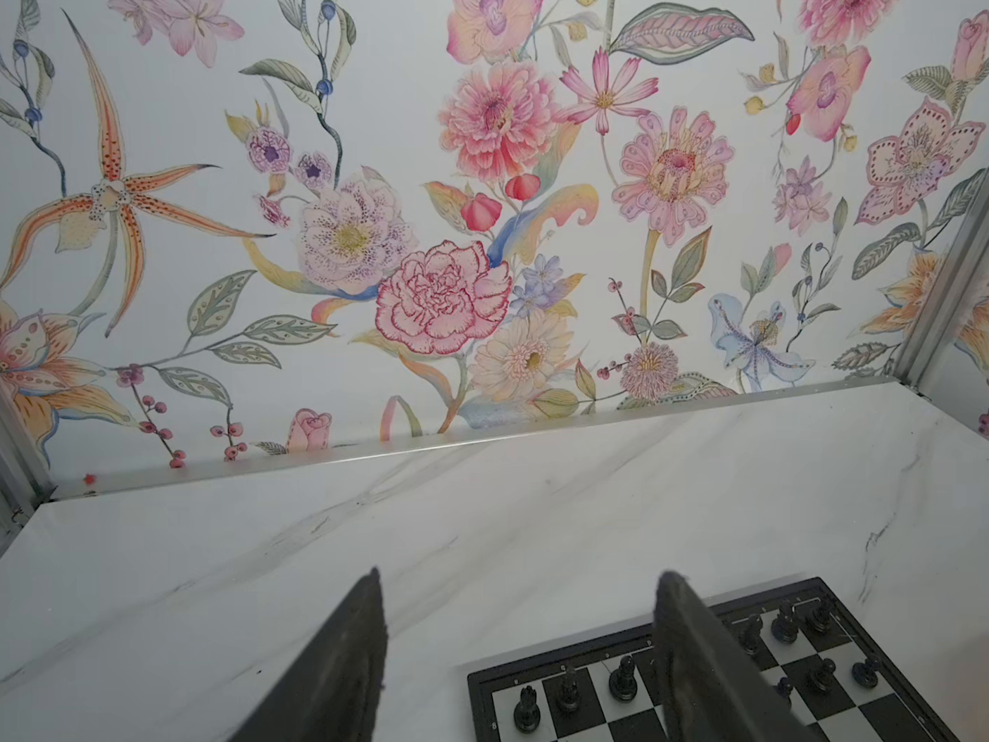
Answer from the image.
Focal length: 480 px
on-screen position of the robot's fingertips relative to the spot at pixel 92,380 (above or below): Below
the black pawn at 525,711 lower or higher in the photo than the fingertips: Lower
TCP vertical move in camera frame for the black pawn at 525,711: Down
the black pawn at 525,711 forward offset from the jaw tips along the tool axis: 11.3 centimetres
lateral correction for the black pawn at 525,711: 0.5 centimetres right
